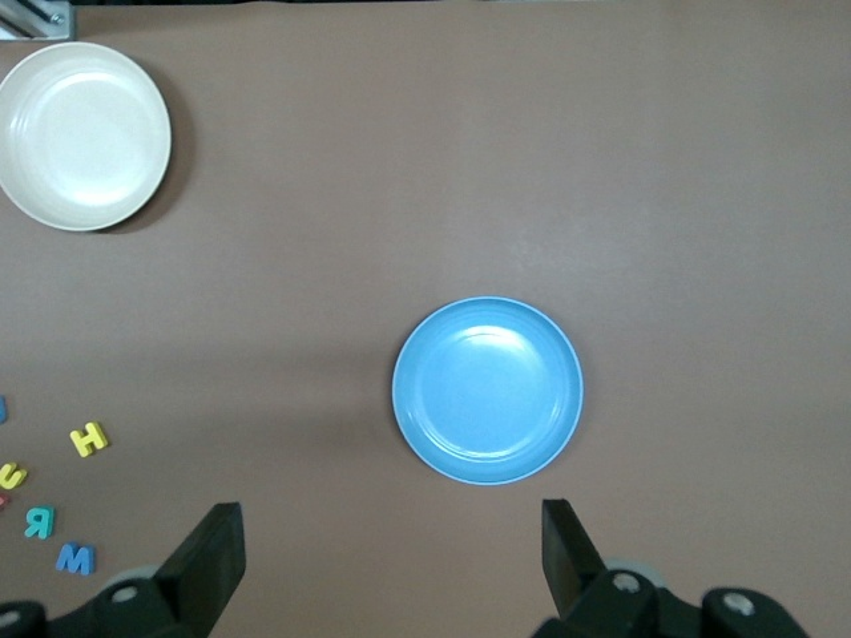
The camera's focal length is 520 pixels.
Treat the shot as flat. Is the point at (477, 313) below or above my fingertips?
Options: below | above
above
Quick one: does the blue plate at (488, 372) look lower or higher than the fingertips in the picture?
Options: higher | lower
higher
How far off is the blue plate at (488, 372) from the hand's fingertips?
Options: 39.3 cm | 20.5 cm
39.3 cm
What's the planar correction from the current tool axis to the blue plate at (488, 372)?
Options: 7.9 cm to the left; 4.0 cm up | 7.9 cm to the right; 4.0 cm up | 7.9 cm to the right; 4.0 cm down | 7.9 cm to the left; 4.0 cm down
7.9 cm to the right; 4.0 cm down
